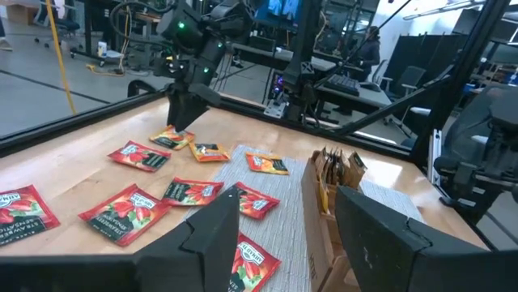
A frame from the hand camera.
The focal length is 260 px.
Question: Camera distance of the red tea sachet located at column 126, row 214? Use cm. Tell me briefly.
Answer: 29.0 centimeters, roughly.

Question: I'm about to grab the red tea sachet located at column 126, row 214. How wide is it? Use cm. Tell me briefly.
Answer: 6.8 centimeters wide.

